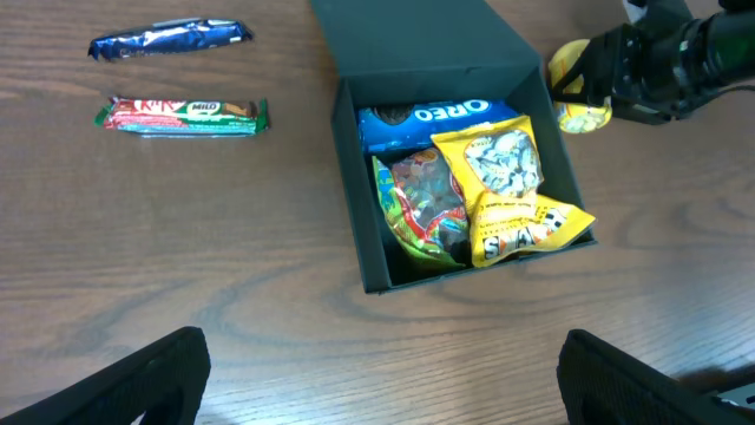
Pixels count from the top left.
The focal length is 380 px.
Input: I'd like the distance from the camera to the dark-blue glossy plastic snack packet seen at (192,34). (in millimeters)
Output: The dark-blue glossy plastic snack packet seen at (192,34) has a depth from the camera of 357 mm.
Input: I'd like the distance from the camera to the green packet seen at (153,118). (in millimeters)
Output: The green packet seen at (153,118) has a depth from the camera of 330 mm.
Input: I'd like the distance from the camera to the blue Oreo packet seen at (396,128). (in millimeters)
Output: The blue Oreo packet seen at (396,128) has a depth from the camera of 357 mm.
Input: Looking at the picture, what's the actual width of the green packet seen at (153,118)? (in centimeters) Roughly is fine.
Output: A gripper closing on the green packet seen at (153,118) needs an opening of about 3 cm.
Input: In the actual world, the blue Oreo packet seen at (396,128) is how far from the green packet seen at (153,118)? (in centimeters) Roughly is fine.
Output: Going straight from the blue Oreo packet seen at (396,128) to the green packet seen at (153,118) covers 21 cm.
